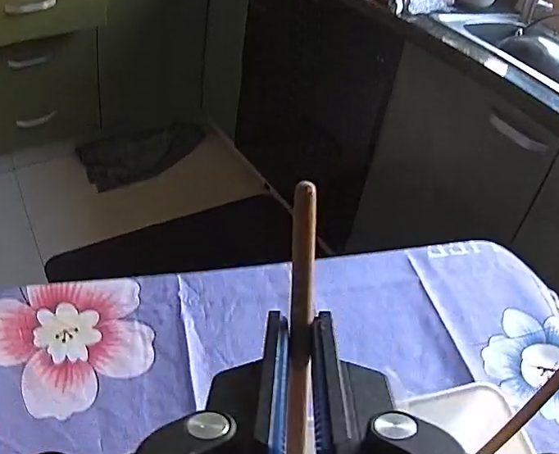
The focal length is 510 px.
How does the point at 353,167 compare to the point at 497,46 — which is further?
the point at 353,167

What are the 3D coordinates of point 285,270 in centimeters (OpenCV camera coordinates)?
(0.6, 4.3, 50.1)

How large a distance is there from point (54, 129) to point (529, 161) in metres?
1.491

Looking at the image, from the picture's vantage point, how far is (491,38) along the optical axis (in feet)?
3.337

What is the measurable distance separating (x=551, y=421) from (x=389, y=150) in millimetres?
803

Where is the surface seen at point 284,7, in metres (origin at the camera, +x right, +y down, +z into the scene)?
(0.009, -0.587, 1.266)

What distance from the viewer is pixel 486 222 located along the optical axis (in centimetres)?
93.5

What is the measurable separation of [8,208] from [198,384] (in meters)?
1.404

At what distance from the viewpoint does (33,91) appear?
4.820 ft

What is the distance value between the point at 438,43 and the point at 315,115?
478mm

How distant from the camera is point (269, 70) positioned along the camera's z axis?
4.688ft

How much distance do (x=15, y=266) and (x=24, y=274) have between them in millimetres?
47

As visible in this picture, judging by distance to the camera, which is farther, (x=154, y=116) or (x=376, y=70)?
(x=154, y=116)

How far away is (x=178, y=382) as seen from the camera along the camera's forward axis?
0.393 meters

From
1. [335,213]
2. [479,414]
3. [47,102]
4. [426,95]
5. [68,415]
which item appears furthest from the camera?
[47,102]

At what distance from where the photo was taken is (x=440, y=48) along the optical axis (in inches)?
34.90

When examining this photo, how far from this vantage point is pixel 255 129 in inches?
63.45

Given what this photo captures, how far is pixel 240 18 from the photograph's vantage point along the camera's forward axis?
1466mm

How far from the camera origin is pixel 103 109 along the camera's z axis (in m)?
1.678

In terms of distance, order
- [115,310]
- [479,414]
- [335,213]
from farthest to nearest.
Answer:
[335,213] → [115,310] → [479,414]

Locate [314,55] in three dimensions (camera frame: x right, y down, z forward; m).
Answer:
(0.087, -0.435, 1.226)

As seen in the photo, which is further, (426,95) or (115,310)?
(426,95)

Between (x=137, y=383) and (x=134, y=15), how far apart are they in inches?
55.54
